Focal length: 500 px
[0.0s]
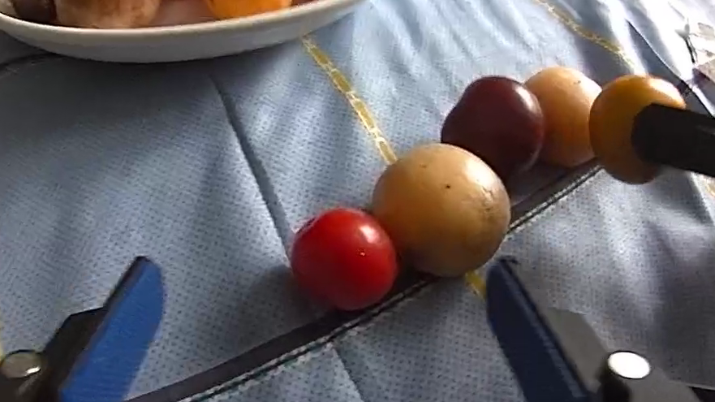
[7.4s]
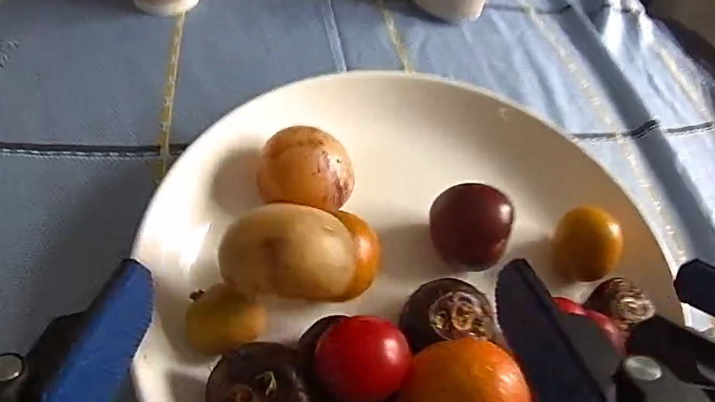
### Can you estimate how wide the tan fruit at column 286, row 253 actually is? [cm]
3.5

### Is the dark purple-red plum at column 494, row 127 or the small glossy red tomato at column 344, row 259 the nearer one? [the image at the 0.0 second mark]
small glossy red tomato

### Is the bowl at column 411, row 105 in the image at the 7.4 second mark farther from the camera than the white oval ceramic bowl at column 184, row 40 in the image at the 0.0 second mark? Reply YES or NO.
YES.

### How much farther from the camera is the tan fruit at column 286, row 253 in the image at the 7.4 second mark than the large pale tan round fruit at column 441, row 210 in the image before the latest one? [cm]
2.5

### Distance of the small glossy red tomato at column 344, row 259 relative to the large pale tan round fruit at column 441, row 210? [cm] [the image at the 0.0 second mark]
3.3

